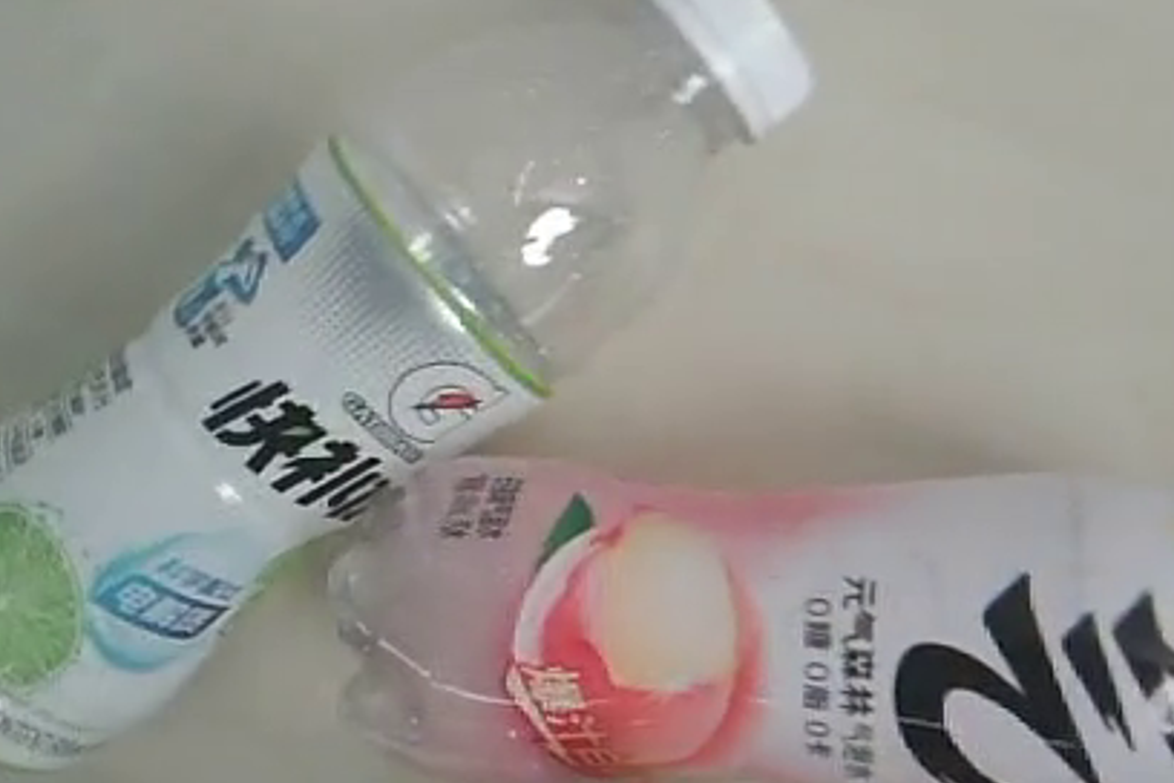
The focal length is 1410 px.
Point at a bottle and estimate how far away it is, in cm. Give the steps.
Pixel: (444, 260)
Edge pixels: (243, 236), (425, 459)
Apparent size = √((425 − 243)² + (459 − 236)²) = 288 px
True size ≈ 5.8 cm
Depth = focal length × true size ÷ apparent size = 1410 × 5.8 ÷ 288 = 28.4 cm
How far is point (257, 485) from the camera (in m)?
0.285
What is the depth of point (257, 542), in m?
0.292
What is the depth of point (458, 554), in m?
0.268
